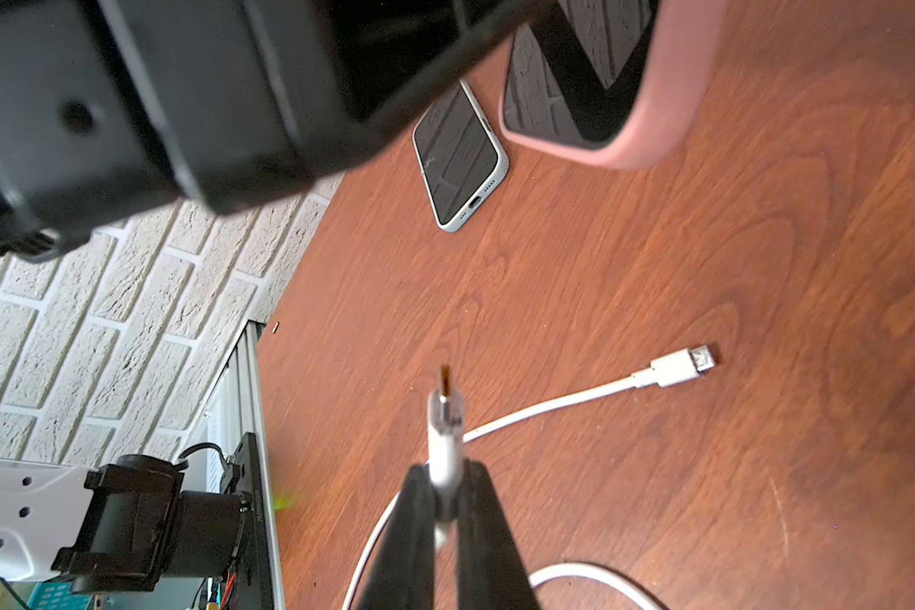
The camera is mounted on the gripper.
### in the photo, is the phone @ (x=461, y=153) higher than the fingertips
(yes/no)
yes

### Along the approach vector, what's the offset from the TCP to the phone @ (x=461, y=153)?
approximately 29.3cm

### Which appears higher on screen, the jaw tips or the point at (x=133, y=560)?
the jaw tips

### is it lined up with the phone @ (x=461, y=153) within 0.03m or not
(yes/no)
yes

